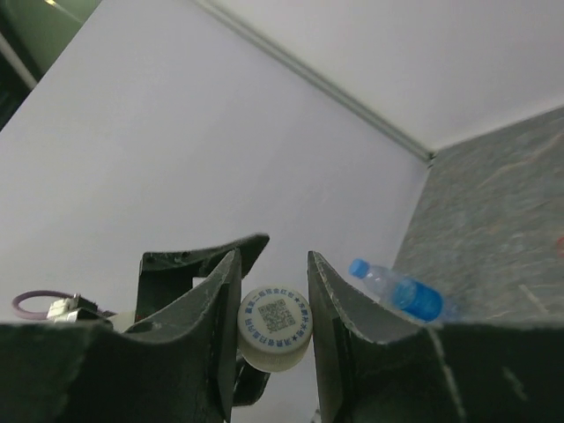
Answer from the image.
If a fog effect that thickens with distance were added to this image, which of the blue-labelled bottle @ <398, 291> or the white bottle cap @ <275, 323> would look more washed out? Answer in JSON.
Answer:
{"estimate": "the blue-labelled bottle"}
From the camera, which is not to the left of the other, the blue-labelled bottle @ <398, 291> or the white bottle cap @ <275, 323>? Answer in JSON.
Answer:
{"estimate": "the blue-labelled bottle"}
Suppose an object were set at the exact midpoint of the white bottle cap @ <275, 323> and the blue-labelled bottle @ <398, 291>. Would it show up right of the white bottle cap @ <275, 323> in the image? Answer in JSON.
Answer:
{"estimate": "yes"}
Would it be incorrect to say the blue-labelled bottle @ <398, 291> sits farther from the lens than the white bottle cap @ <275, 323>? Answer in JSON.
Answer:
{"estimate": "no"}
